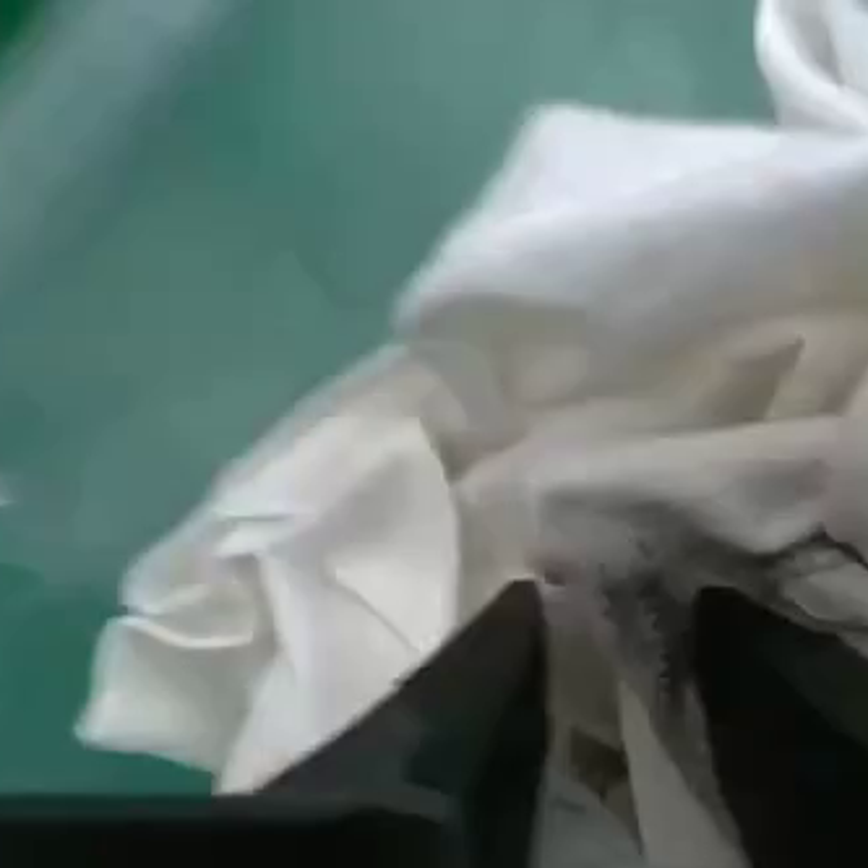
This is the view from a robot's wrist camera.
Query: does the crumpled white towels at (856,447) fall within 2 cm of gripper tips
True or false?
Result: False
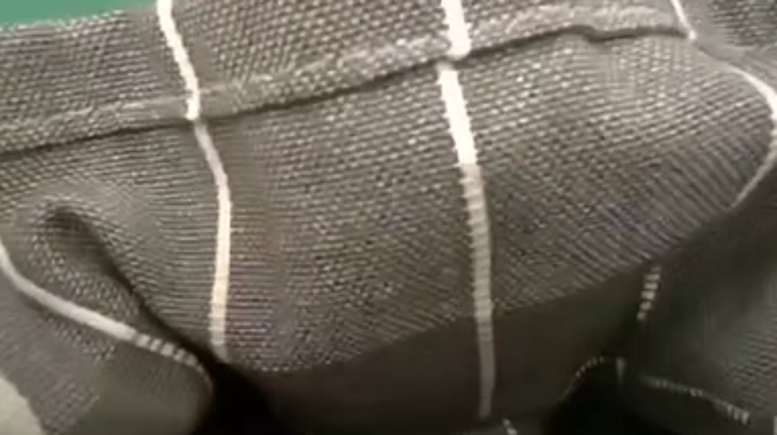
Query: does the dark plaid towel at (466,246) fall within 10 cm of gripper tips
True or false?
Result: True
